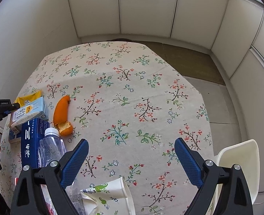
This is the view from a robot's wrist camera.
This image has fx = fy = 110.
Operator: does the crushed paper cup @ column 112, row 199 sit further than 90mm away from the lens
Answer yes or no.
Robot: yes
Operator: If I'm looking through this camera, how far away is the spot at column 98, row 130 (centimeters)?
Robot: around 20.3cm
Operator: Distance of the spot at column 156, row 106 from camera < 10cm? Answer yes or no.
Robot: no
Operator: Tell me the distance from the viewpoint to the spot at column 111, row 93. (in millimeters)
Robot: around 246mm
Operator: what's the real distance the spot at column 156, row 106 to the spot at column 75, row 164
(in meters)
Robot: around 0.187m
